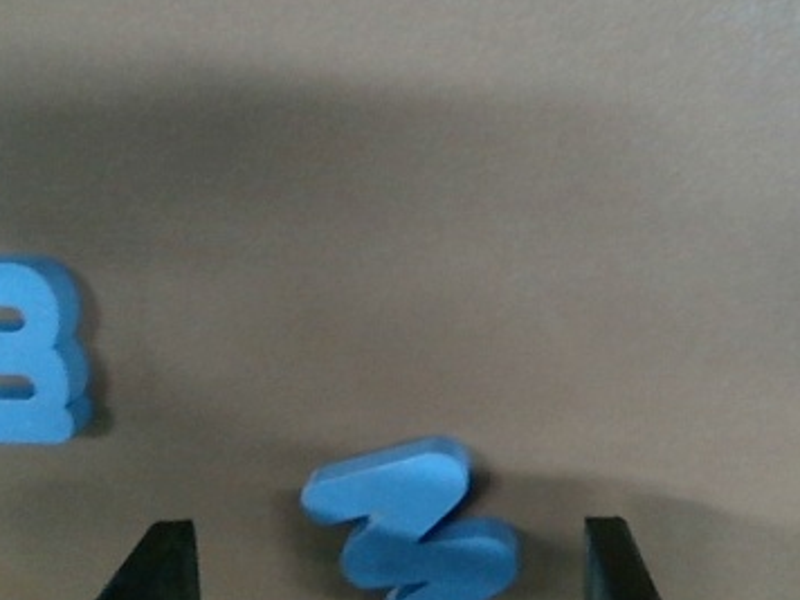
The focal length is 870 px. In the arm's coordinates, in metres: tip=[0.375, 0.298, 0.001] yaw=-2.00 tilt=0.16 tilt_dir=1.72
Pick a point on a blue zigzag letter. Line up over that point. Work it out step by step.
Blue zigzag letter: pixel (446, 567)
Where the gripper would land: (391, 549)
Offset right in the picture ≈ 0.011 m
Offset up in the picture ≈ -0.003 m
Picture right, in the arm's axes = (cos(yaw), sin(yaw)) = (cos(-2.00), sin(-2.00)) = (-0.416, -0.909)
Picture up, in the arm's axes = (-sin(yaw), cos(yaw)) = (0.909, -0.416)
Move = offset right · picture right + offset up · picture up = 0.011 · (-0.416, -0.909) + (-0.003) · (0.909, -0.416) = (-0.007, -0.009) m
Target = tip + move = (0.375, 0.298) + (-0.007, -0.009) = (0.368, 0.289) m
Length of the move = √((-0.007)² + (-0.009)²) = 0.011 m
Already lined up (within 0.02 m)? 0.011 < 0.02, so yes
